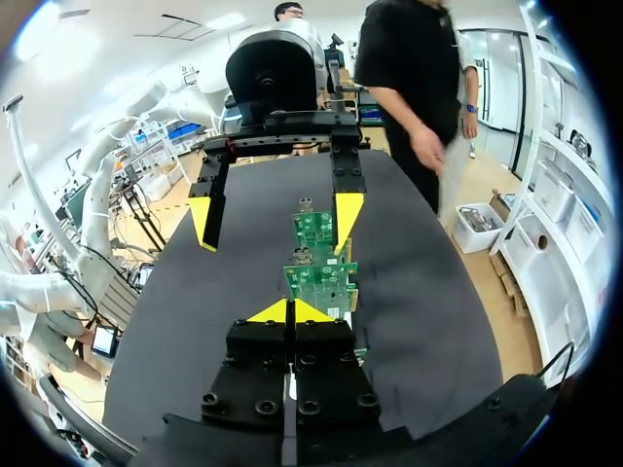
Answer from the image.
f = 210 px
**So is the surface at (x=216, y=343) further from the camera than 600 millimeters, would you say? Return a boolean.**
False

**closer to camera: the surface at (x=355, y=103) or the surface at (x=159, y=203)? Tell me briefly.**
The surface at (x=159, y=203) is closest.

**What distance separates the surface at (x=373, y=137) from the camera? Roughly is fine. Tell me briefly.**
That's 2872 millimeters.

